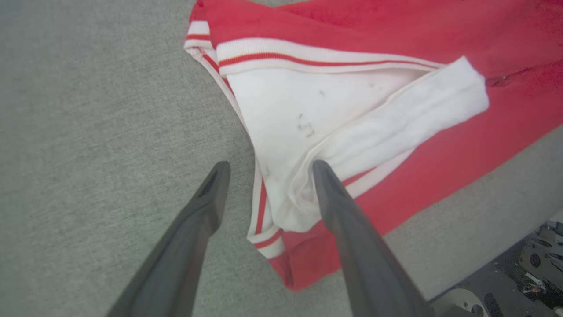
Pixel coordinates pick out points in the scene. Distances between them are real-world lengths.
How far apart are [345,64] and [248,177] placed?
0.307 ft

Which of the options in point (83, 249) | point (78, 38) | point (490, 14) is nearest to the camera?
point (83, 249)

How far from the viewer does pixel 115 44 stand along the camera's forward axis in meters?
0.145

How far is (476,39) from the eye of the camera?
16.5 cm

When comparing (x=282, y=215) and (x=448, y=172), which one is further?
(x=448, y=172)

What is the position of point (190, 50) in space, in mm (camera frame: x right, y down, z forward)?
(-63, -69, 146)

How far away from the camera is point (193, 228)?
74mm

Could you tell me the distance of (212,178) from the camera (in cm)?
9.5

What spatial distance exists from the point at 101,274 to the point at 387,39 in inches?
9.20

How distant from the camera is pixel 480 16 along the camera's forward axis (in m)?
0.169

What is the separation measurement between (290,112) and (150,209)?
3.97 inches

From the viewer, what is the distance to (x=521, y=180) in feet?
0.547

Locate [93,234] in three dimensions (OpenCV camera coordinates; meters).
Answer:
(-0.110, 0.048, 0.121)

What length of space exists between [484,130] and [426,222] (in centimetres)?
8.2

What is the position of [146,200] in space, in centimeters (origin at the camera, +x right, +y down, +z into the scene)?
(-8.1, 2.9, 12.7)

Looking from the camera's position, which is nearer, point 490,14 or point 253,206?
point 253,206

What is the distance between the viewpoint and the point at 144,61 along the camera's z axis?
14.3cm

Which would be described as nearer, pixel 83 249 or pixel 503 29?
pixel 83 249

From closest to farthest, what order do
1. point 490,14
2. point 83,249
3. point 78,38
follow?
point 83,249 → point 78,38 → point 490,14

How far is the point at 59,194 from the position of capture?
0.122 meters

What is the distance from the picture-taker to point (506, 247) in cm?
15.7

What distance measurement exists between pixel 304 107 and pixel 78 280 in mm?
164

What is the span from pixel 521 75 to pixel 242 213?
0.241m
